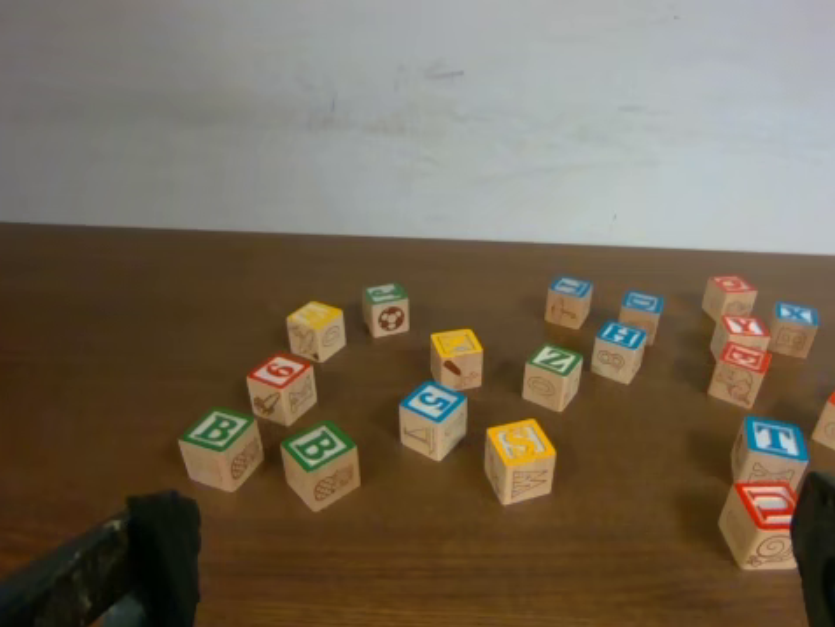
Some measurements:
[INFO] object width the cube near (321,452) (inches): 1.7
